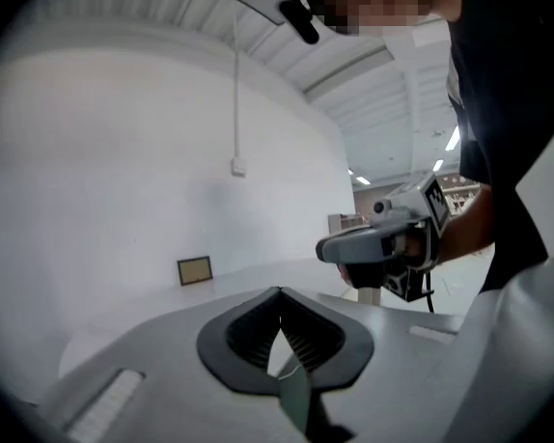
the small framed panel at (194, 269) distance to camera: 63 centimetres
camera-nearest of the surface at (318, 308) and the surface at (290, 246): The surface at (318, 308)
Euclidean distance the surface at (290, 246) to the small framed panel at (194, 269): 68 centimetres
